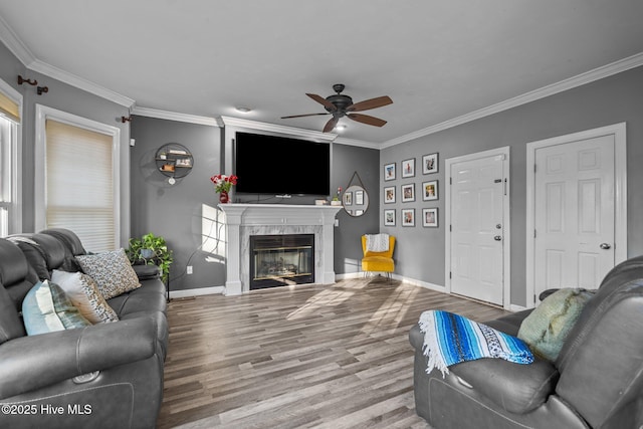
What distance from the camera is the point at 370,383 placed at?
217cm

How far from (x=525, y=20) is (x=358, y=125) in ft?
9.02

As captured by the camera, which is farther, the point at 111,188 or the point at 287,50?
the point at 111,188

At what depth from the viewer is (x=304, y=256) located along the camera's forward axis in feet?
17.5

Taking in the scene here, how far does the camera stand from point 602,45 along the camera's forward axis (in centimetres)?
262

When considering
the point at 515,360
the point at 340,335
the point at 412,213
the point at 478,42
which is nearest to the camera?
the point at 515,360

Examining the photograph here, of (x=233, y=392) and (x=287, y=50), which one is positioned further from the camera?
(x=287, y=50)

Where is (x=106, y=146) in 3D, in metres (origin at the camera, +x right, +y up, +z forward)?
(-2.57, 0.82, 3.66)

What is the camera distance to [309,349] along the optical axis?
2.71 metres

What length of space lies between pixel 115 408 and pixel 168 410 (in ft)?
1.77

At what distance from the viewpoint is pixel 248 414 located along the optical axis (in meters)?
1.82

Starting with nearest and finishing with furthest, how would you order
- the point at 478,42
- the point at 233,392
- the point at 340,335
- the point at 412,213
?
the point at 233,392 → the point at 478,42 → the point at 340,335 → the point at 412,213

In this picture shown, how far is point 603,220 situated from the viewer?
308 centimetres

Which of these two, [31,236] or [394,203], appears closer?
[31,236]

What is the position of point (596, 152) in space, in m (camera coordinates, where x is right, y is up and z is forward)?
(2.84, 0.64, 3.15)

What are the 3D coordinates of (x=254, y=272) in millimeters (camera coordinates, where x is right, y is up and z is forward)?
(-1060, -925, 4840)

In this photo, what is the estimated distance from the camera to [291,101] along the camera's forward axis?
391cm

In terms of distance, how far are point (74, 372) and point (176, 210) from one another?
3.42 m

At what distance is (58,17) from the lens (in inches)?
90.1

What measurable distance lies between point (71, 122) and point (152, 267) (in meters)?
1.75

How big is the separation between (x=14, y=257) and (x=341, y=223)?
4.65 m

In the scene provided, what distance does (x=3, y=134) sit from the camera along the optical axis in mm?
2518

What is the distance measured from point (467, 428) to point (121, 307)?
7.80 feet
